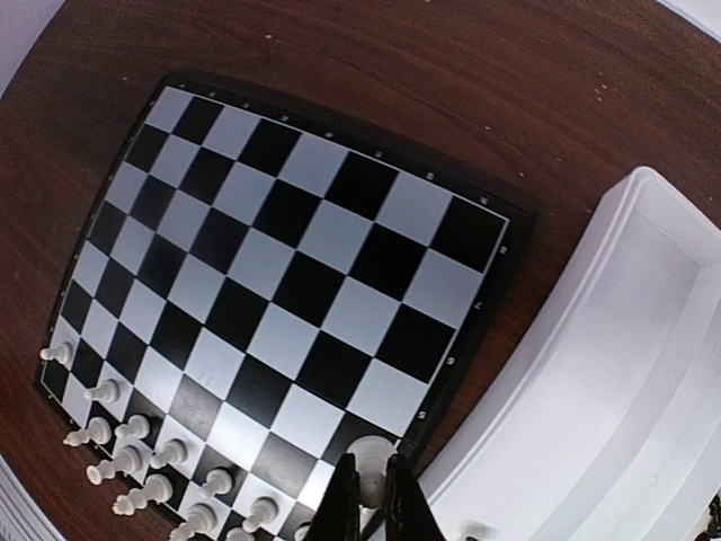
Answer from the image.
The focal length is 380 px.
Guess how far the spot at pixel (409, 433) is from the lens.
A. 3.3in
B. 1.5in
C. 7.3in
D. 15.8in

C. 7.3in

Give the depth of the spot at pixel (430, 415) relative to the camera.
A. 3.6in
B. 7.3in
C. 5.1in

B. 7.3in

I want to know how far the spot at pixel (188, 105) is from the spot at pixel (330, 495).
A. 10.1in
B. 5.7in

A. 10.1in

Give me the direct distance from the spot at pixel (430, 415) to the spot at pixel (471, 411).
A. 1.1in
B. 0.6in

A. 1.1in

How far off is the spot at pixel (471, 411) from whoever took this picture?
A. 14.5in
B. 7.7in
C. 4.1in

B. 7.7in

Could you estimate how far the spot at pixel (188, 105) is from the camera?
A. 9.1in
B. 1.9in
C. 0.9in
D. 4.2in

A. 9.1in

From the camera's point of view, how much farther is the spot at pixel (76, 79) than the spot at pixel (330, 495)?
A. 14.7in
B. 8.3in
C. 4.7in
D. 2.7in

B. 8.3in

